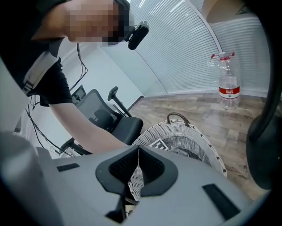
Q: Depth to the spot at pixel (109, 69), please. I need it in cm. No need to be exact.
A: 196 cm.
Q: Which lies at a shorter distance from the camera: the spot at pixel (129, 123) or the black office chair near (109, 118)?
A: The spot at pixel (129, 123).
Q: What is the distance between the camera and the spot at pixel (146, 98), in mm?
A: 2253 mm.
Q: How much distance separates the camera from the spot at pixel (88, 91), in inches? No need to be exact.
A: 74 in.
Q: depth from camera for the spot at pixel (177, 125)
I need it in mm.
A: 329 mm.
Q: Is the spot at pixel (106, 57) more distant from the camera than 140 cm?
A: Yes.
